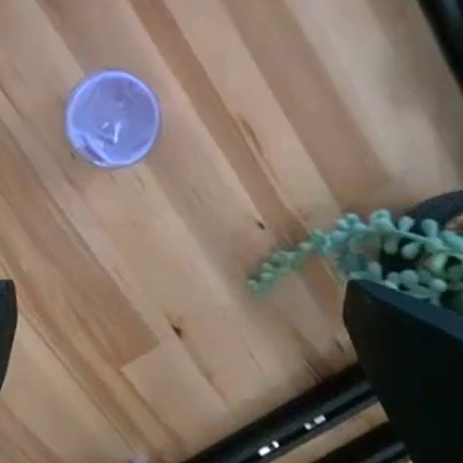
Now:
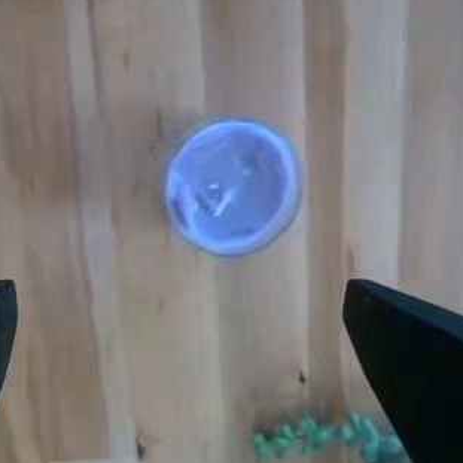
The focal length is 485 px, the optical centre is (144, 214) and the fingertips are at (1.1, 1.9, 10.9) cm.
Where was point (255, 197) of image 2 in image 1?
[137, 116]
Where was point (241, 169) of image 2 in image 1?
[117, 104]
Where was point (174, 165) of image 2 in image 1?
[71, 126]
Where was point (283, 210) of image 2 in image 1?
[156, 114]
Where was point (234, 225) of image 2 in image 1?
[133, 142]
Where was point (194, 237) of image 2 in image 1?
[111, 164]
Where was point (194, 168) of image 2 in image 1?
[86, 121]
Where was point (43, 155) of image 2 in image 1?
[2, 163]
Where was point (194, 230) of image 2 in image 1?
[108, 159]
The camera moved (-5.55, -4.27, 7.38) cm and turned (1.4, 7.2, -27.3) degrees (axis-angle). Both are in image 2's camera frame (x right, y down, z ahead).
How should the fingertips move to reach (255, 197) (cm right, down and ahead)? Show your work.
Match in image 1: (137, 116)
Lens distortion: small
With the camera's turn undone = (137, 116) rotated by (-1.4, -7.2, 27.3) degrees = (121, 121)
Shift in x = 121 − 255 = -134 px
Pixels from centre = 121 − 144 = -23 px
Depth = (focal length × move right − pixels from centre × move ahead) / shift = (485 × (-5.55) − (-23) × 7.38) / (-134) = (-2691.75 − (-169.74)) / (-134) = -2522.01 / (-134) = 18.8 cm
Right of the camera = (x − centre x) × depth / focal length = (255 − 144) × 18.8 / 485 = 4.3 cm
Down from the camera = (y − centre y) × depth / focal length = (197 − 214) × 18.8 / 485 = -0.7 cm
Offset = (right, down, depth) − fingertips = (4.3, -0.7, 18.8) − (1.1, 1.9, 10.9) = (3.2, -2.6, 7.9) cm
Between the fingers? no
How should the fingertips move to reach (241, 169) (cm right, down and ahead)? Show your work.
Match in image 1: (117, 104)
Lens distortion: small
With the camera's turn undone = (117, 104) rotated by (-1.4, -7.2, 27.3) degrees = (109, 101)
Shift in x = 109 − 241 = -132 px
Pixels from centre = 109 − 144 = -35 px
Depth = (focal length × move right − pixels from centre × move ahead) / shift = (485 × (-5.55) − (-35) × 7.38) / (-132) = (-2691.75 − (-258.3)) / (-132) = -2433.45 / (-132) = 18.4 cm
Right of the camera = (x − centre x) × depth / focal length = (241 − 144) × 18.4 / 485 = 3.7 cm
Down from the camera = (y − centre y) × depth / focal length = (169 − 214) × 18.4 / 485 = -1.7 cm
Offset = (right, down, depth) − fingertips = (3.7, -1.7, 18.4) − (1.1, 1.9, 10.9) = (2.6, -3.6, 7.5) cm
Between the fingers? no
